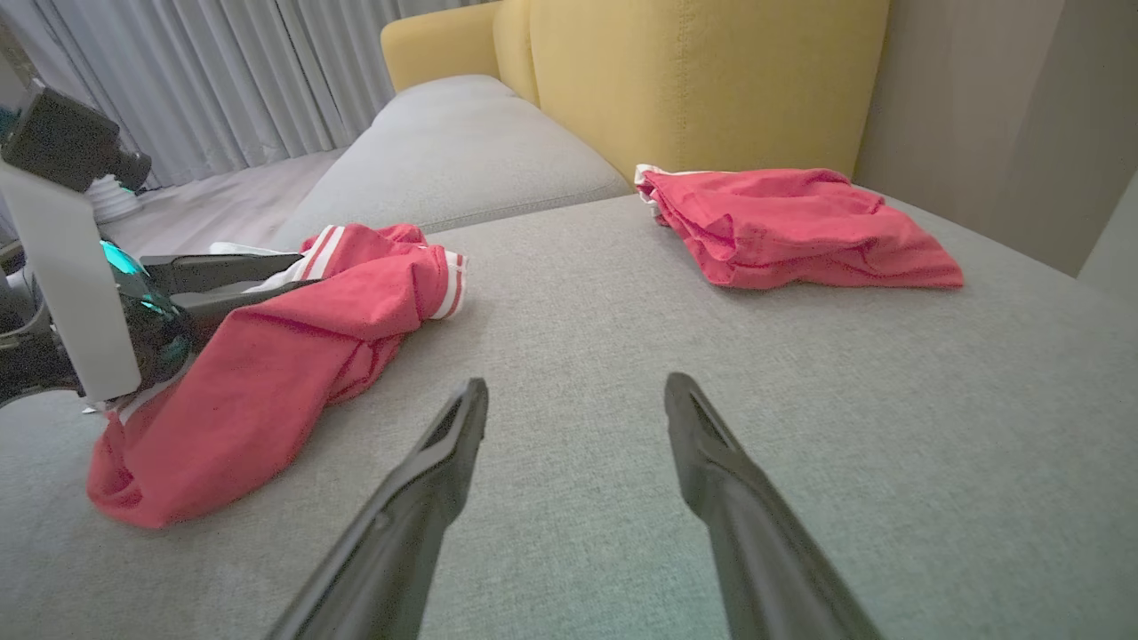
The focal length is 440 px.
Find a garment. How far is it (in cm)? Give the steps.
Location: (211, 432)
Edges: (226, 319), (314, 421)
Size in pixels = sqrt((314 - 226)^2 + (421 - 319)^2) = 135 px
Physical size: about 5.9 cm
Depth = focal length * physical size / size in pixels = 440 * 5.9 / 135 = 19.2 cm
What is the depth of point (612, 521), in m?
0.177
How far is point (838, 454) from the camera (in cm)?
18.6
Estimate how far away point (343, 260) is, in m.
0.266
